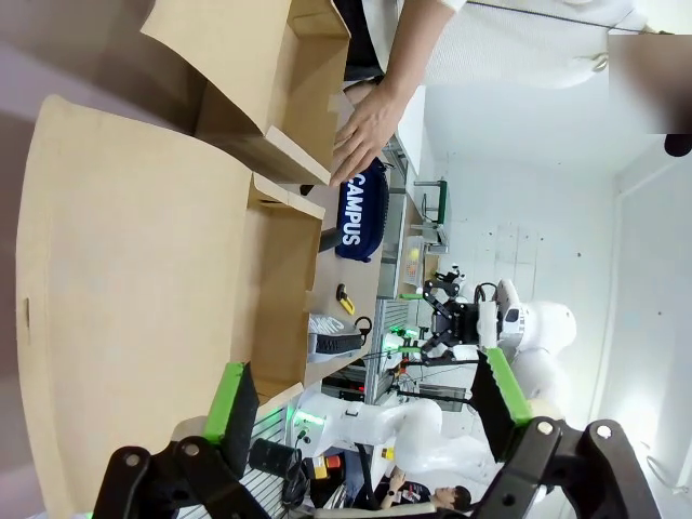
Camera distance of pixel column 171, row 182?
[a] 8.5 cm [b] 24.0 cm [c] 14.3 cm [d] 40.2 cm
b
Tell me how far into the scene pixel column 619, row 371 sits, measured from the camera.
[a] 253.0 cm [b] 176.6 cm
a
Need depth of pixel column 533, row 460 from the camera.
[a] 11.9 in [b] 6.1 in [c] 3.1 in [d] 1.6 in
c
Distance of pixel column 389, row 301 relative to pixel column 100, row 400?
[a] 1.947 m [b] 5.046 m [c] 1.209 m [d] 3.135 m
a
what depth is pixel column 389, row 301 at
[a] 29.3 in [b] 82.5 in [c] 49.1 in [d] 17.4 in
b
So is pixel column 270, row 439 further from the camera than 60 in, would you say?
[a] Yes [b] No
b
